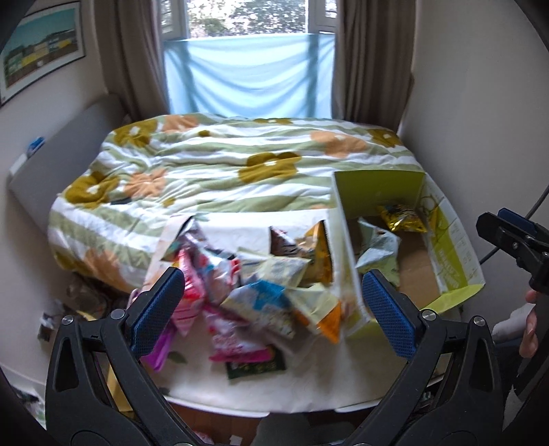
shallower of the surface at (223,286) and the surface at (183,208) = The surface at (223,286).
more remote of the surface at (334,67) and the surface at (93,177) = The surface at (334,67).
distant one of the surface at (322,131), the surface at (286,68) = The surface at (286,68).
